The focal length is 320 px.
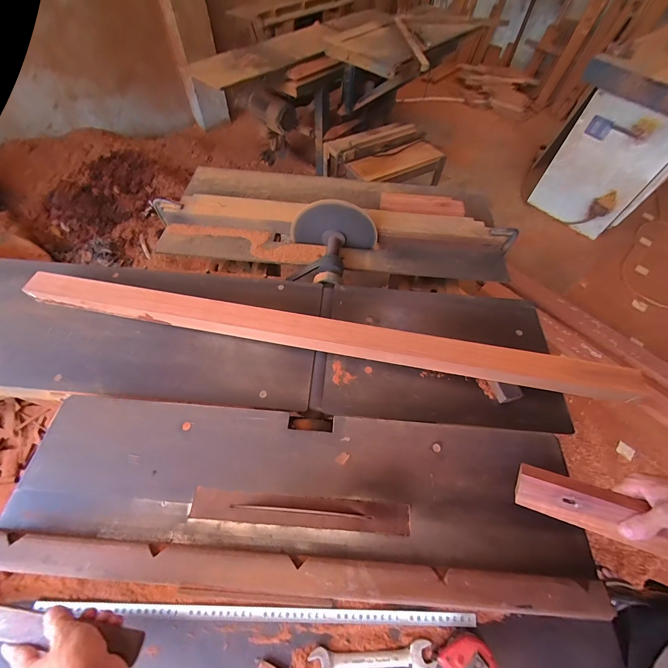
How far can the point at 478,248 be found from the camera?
35.90 inches

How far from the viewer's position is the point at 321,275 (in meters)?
0.779

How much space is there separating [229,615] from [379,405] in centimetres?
38.0

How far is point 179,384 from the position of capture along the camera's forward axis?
0.621 metres

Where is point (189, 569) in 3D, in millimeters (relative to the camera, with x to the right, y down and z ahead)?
(-192, 314, 422)

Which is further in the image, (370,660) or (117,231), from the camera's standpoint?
(117,231)

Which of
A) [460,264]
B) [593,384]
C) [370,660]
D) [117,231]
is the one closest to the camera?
[370,660]

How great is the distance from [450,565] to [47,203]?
235.3cm

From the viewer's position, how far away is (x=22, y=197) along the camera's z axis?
5.731 feet

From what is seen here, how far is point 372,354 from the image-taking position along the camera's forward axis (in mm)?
629

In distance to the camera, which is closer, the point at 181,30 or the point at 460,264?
the point at 460,264

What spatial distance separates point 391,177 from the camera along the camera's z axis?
1.612 metres

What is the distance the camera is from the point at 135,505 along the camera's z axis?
49.5cm

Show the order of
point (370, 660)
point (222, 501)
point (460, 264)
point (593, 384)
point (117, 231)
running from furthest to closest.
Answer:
1. point (117, 231)
2. point (460, 264)
3. point (593, 384)
4. point (222, 501)
5. point (370, 660)

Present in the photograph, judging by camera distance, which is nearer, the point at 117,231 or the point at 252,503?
the point at 252,503

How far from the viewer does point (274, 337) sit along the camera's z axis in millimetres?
646

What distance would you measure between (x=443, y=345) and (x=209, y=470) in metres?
0.475

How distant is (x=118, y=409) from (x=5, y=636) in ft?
0.959

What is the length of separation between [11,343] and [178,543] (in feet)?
1.861

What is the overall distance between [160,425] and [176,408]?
0.037m

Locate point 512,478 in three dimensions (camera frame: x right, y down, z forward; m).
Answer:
(0.299, 0.242, 0.522)

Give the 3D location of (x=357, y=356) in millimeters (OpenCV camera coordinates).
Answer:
(49, 47, 648)

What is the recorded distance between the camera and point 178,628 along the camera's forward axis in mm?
420
